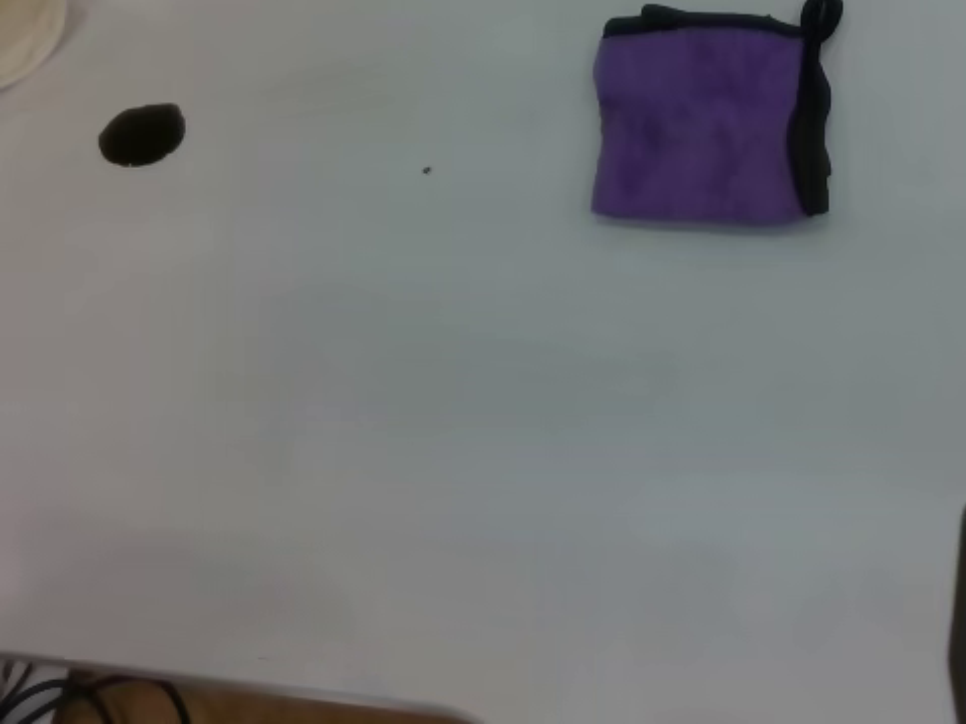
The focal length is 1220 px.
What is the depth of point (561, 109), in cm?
60.7
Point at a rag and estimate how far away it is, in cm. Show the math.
Position in the image: (700, 122)
Edge pixels: (599, 103), (829, 106)
Span in pixels = √((829 - 599)² + (106 - 103)²) = 230 px
True span ≈ 11.1 cm
Distance from the camera = focal length × true span / span in pixels = 1220 × 11.1 / 230 = 58.9 cm
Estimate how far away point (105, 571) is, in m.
0.50
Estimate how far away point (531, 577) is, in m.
0.48
